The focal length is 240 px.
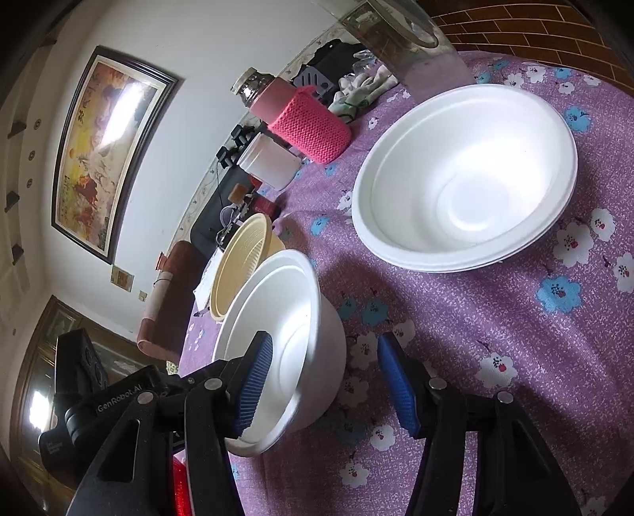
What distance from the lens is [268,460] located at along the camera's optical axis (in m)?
0.17

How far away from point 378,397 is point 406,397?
0.06 meters

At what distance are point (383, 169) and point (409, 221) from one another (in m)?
0.05

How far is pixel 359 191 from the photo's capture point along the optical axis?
0.15 meters

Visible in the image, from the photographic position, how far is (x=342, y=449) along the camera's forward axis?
12.5 centimetres

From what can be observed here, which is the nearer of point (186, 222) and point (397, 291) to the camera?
point (397, 291)

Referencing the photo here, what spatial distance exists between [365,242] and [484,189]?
0.287ft

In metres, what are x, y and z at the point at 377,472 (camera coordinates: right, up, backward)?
(0.030, -0.111, -0.100)

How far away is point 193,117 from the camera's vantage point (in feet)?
4.09

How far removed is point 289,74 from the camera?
1.18 m

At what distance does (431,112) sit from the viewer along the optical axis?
13.4 cm

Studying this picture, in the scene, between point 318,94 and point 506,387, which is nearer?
point 506,387

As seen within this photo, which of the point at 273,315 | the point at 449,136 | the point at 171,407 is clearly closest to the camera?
the point at 171,407

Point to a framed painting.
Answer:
(105,149)

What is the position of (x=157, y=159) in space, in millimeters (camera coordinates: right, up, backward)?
(-1242, 848, -1367)

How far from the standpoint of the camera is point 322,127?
30.2cm

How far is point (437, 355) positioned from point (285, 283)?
12.9 centimetres

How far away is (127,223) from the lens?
1.63m
